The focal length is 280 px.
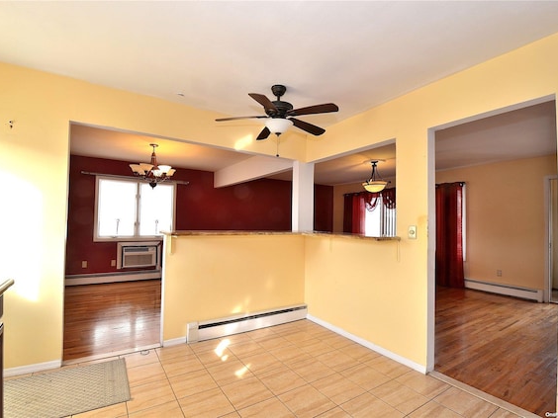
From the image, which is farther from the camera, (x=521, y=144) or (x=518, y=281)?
(x=518, y=281)

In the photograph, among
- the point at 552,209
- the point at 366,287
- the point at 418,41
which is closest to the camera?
the point at 418,41

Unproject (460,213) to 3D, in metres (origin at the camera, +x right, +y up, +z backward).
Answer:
(3.56, -0.10, -5.77)

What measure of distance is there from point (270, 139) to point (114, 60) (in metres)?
1.86

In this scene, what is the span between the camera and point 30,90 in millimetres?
2223

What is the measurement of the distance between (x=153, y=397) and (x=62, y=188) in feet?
6.04

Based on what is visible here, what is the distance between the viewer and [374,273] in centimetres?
293

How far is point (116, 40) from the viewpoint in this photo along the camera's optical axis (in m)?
1.86

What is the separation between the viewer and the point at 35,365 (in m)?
2.20

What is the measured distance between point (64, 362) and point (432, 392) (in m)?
3.01

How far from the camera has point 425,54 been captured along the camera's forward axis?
6.85 ft

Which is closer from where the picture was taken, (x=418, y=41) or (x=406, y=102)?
(x=418, y=41)

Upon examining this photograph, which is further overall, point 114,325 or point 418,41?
point 114,325

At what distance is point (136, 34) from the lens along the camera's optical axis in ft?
5.92

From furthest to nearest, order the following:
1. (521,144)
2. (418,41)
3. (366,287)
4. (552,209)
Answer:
1. (552,209)
2. (521,144)
3. (366,287)
4. (418,41)

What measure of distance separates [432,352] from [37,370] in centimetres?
332

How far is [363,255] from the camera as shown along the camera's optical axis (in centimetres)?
305

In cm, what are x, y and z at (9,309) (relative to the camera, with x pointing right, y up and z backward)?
(-214, -80, -213)

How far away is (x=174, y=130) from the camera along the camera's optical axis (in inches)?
113

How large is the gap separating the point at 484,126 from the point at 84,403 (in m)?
4.67

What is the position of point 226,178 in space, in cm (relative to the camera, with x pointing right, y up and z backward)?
(-118, 68, -617)

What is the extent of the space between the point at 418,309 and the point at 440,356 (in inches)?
26.8

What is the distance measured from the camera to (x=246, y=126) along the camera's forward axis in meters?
3.34
